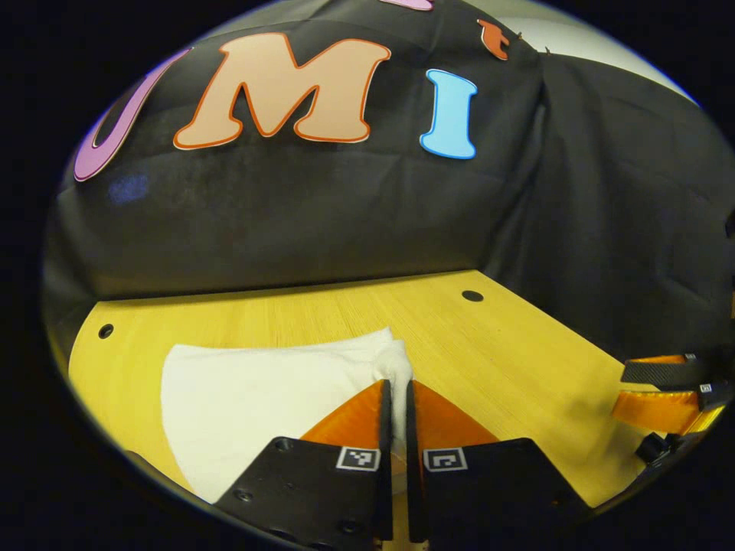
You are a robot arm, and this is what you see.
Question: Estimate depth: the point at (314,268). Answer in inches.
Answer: 19.6 inches

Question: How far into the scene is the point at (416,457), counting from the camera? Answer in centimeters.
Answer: 6.6 centimeters

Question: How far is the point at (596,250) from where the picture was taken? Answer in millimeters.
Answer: 526 millimeters

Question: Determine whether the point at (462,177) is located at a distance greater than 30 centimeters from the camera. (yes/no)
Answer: yes

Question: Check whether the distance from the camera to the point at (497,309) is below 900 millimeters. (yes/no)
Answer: yes

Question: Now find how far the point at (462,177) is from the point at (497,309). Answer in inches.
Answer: 14.3 inches

